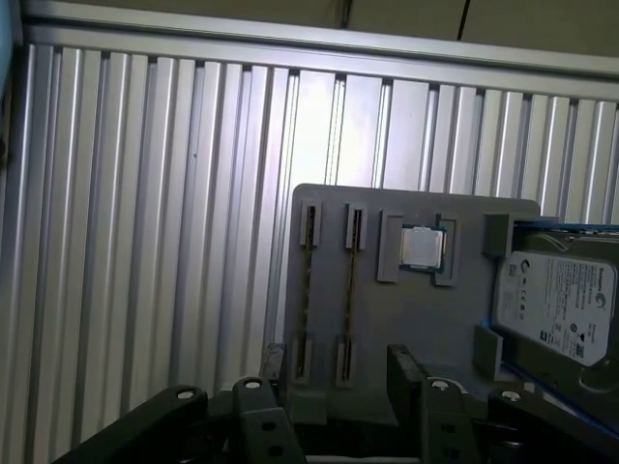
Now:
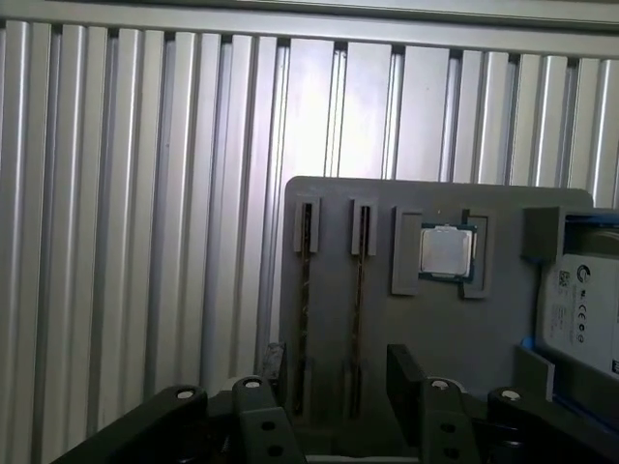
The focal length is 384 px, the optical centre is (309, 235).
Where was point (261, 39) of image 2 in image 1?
[276, 69]
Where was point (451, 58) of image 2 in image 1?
[430, 90]
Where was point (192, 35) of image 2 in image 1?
[218, 64]
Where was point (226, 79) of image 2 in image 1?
[246, 102]
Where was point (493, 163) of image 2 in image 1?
[462, 176]
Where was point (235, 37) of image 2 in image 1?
[254, 67]
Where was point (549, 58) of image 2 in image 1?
[509, 93]
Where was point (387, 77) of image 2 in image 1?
[378, 104]
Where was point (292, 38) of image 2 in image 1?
[301, 69]
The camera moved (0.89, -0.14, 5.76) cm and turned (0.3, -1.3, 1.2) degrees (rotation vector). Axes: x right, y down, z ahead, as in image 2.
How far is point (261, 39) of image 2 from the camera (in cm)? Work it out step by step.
Same point in image 1: (276, 69)
Lens distortion: small
Without the rotation = (276, 69) rotated by (-0.3, 1.3, -1.2) degrees = (281, 72)
Disparity in y = 72 - 39 = 33 px
Pixels from centre = 72 - 235 = -163 px
Depth = (focal length * move down - pixels from centre * move ahead) / disparity = (384 * (-0.14) - (-163) * 5.76) / 33 = (-53.76 - (-938.88)) / 33 = 885.12 / 33 = 26.8 cm
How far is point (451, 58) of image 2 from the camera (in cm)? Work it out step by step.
Same point in image 1: (430, 90)
Lens distortion: small
Without the rotation = (430, 90) rotated by (-0.3, 1.3, -1.2) degrees = (436, 89)
Disparity in y = 89 - 58 = 31 px
Pixels from centre = 89 - 235 = -146 px
Depth = (focal length * move down - pixels from centre * move ahead) / disparity = (384 * (-0.14) - (-146) * 5.76) / 31 = (-53.76 - (-840.96)) / 31 = 787.2 / 31 = 25.4 cm
